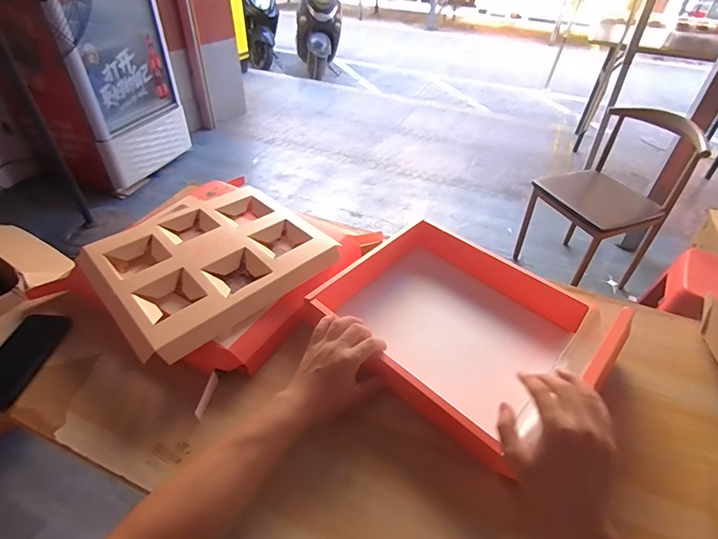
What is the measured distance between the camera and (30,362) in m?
0.630

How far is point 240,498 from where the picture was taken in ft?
1.548

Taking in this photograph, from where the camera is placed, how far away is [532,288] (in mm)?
723

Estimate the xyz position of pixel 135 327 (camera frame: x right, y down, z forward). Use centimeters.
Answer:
(-32.4, 8.3, 59.7)

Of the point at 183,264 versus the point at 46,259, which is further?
the point at 46,259

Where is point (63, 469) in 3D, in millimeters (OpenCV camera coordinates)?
(-875, 593, 1223)

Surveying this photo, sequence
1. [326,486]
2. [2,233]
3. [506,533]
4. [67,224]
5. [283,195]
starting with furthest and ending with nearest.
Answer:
[283,195] → [67,224] → [2,233] → [326,486] → [506,533]

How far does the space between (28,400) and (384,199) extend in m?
2.116

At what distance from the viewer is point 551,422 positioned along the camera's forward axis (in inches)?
16.00

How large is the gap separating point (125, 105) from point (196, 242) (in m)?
1.988

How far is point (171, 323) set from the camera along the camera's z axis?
620 mm

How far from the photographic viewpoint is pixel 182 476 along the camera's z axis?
459mm

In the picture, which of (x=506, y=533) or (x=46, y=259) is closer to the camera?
(x=506, y=533)

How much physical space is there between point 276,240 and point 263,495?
0.446 meters

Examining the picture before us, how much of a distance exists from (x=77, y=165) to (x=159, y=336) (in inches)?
83.17

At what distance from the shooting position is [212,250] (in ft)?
2.386

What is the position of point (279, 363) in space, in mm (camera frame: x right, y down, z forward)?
(-128, 151, 663)

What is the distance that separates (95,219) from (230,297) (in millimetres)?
1914

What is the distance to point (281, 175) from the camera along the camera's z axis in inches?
105.65

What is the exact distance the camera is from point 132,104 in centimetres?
229.9

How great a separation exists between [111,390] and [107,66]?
2.029 m

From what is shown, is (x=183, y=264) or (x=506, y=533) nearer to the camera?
(x=506, y=533)

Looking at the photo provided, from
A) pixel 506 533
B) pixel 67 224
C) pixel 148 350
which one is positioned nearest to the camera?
pixel 506 533
